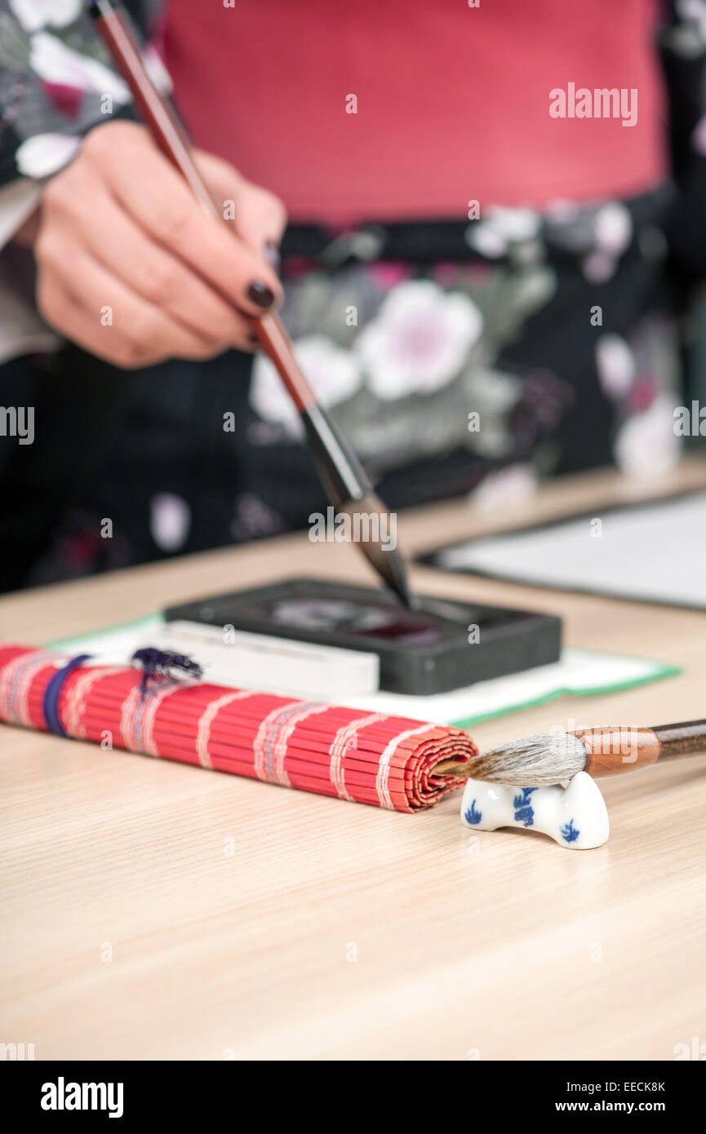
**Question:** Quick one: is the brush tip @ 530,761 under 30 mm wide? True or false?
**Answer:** true

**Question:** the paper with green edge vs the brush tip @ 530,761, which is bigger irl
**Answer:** the paper with green edge

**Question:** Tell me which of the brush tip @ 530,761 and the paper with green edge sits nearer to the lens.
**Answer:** the brush tip

